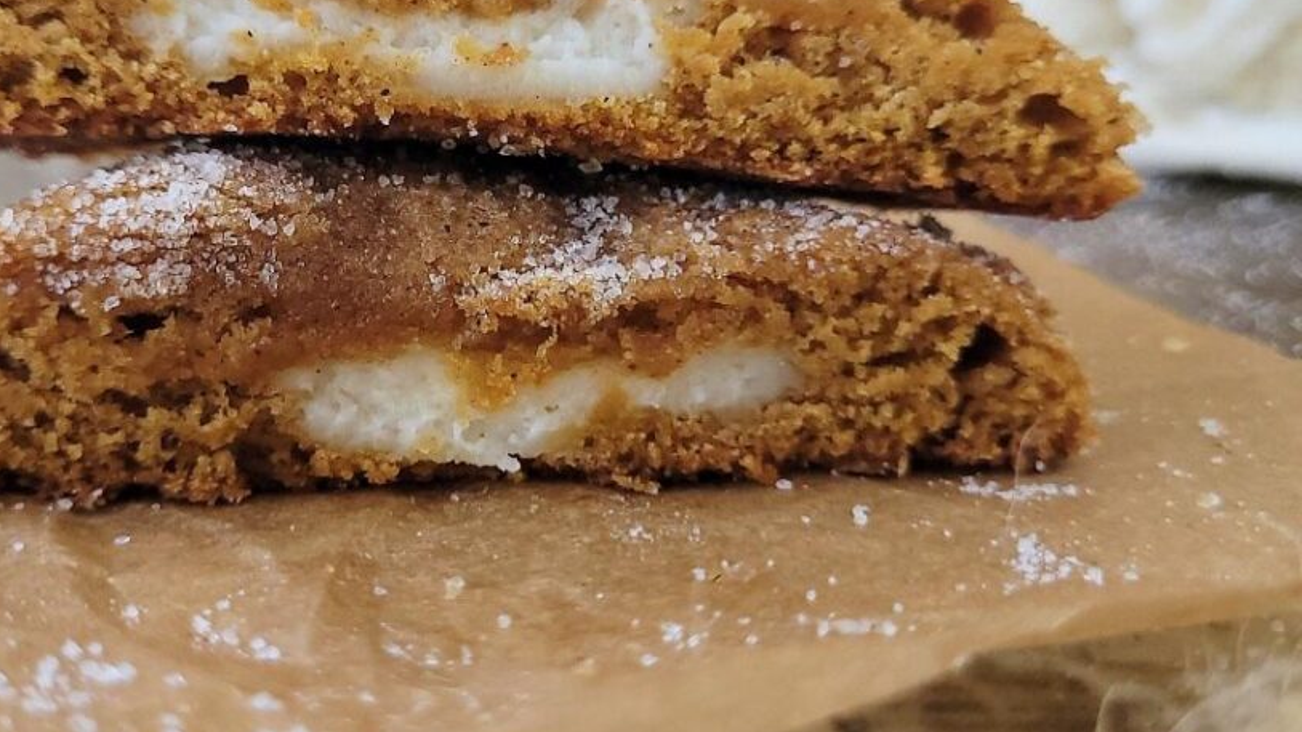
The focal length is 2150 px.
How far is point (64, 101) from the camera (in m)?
0.129
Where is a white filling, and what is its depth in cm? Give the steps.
Location: (417, 40)
Endpoints: (136, 15), (668, 60)
Span in pixels = √((668 - 136)² + (60 - 15)²) = 534 px
Actual span ≈ 3.2 cm
Distance = focal length × actual span / span in pixels = 2150 × 3.2 / 534 = 12.9 cm
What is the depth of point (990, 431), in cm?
13.2
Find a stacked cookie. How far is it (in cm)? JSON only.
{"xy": [455, 196], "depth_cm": 13.3}
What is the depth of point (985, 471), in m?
0.132
